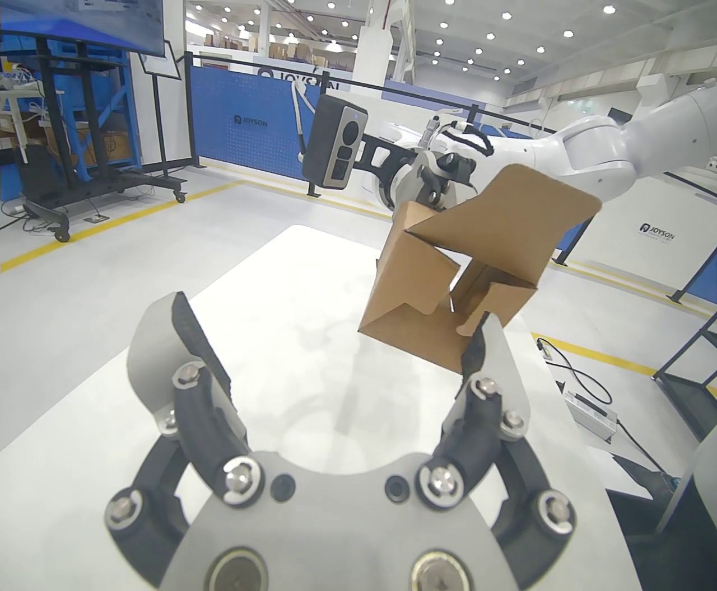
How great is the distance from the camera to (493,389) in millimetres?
79

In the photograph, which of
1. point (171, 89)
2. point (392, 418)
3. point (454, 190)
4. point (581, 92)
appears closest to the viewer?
point (454, 190)

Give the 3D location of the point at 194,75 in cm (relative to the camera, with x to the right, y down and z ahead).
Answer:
(-162.1, -245.8, 276.4)

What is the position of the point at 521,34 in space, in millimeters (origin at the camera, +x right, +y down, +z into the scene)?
(3052, -4551, 4142)

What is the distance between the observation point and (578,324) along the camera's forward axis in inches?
74.09

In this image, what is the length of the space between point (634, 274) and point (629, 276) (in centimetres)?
6.6

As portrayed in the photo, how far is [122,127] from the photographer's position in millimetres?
2295

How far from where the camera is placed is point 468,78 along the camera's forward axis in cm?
524.3

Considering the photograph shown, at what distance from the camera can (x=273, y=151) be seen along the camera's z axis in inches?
119.12

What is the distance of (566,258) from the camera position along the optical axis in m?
2.865

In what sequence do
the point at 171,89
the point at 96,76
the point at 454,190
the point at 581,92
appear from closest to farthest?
the point at 454,190 → the point at 96,76 → the point at 171,89 → the point at 581,92

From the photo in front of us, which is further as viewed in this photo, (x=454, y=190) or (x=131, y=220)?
(x=131, y=220)

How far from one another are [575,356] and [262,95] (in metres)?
3.554

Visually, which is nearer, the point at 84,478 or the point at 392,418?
the point at 84,478

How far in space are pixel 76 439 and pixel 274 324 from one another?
0.239 m

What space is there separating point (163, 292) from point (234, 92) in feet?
8.672

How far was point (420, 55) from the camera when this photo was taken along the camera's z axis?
5.205m

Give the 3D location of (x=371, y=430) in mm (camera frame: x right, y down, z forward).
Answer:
(32, 144, 294)

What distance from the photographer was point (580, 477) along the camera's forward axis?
0.980 feet

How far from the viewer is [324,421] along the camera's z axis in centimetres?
29.0

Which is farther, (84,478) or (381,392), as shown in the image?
(381,392)

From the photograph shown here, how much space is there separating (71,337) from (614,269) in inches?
182.37

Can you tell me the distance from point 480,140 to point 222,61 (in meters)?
3.812
